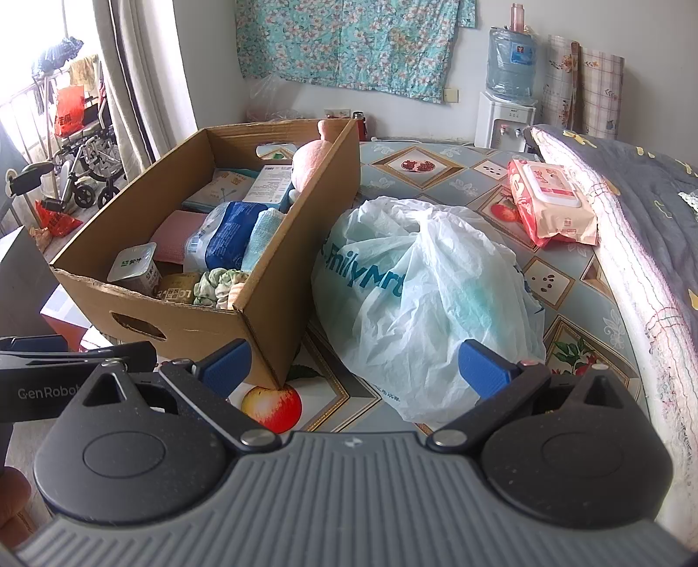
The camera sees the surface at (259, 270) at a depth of 234 millimeters.
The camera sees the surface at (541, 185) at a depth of 429 millimeters.
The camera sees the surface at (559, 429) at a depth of 53 millimeters.
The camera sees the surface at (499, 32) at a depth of 1194 millimeters.
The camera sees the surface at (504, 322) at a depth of 214 millimeters.
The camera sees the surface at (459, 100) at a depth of 1677 millimeters.
